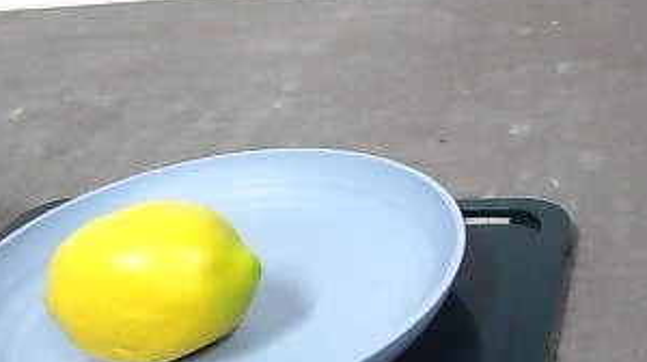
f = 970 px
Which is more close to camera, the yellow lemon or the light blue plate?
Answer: The yellow lemon.
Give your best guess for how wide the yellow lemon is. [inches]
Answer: 2.8in.
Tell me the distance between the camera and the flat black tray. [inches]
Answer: 14.0in.
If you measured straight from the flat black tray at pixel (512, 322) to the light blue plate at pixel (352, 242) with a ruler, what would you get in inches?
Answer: 3.4in.
